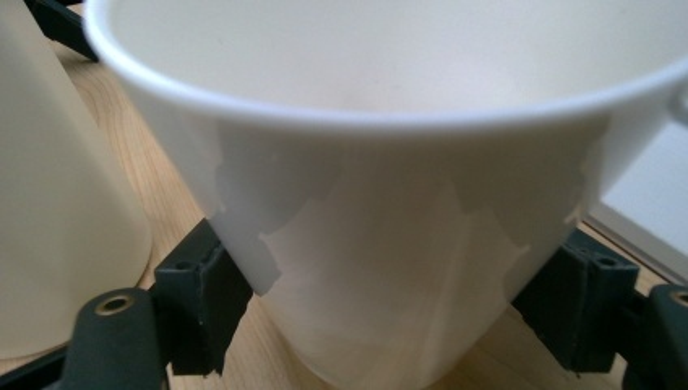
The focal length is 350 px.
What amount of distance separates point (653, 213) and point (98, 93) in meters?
0.30

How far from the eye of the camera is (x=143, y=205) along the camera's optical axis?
0.525ft

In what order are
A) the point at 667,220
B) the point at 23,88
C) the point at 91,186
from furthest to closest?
1. the point at 667,220
2. the point at 91,186
3. the point at 23,88

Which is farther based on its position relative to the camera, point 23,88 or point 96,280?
point 96,280

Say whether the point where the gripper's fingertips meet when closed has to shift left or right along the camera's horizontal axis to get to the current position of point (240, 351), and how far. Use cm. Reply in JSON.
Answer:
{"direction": "left", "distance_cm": 4.3}

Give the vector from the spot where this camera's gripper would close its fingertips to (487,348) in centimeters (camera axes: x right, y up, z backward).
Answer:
(3.9, -4.5, -0.4)

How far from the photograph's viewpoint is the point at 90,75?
24.0 cm

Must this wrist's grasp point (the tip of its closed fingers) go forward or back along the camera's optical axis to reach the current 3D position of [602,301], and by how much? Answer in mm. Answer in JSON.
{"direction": "back", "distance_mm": 49}

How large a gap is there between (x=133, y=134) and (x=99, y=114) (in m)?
0.04

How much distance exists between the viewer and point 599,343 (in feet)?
0.22

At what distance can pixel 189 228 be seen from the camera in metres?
0.15

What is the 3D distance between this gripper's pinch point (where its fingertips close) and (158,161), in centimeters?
12.5

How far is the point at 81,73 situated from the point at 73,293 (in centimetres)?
19.9

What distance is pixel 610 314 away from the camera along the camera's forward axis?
6.4cm

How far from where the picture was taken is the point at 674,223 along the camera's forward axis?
12.7cm

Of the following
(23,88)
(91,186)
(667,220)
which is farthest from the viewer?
(667,220)

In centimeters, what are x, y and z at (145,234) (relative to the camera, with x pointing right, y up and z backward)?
(-7.7, -1.6, -13.6)

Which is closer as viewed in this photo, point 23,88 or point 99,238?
point 23,88

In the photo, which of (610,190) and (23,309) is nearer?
(23,309)

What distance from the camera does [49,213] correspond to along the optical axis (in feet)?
0.31

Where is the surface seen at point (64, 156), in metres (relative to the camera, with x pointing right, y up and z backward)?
(-0.075, 0.010, -0.094)

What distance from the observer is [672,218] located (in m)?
0.13

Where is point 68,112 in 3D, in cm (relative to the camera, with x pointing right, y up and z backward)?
(-7.5, 2.2, -9.6)

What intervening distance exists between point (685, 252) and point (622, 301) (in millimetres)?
87

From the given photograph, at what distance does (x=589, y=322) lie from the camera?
6.5 cm

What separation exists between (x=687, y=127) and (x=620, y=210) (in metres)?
0.07

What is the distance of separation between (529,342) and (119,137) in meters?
0.22
